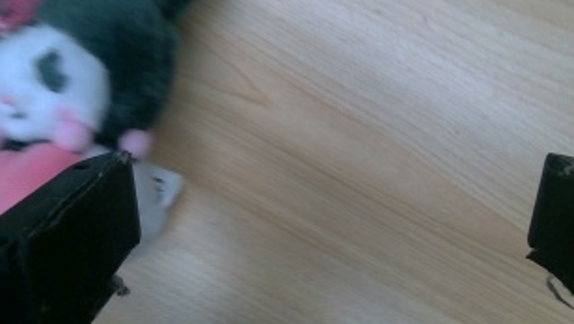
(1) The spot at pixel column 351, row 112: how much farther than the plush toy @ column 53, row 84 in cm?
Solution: 5.1
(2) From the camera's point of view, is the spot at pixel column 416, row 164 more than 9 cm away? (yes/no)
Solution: yes
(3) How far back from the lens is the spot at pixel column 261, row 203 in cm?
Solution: 16.3
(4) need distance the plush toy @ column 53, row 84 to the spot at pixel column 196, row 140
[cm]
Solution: 5.9
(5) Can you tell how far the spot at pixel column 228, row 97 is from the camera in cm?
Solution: 16.3
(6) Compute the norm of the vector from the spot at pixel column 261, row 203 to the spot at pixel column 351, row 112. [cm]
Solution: 5.2
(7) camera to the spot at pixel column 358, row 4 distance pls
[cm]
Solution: 16.4
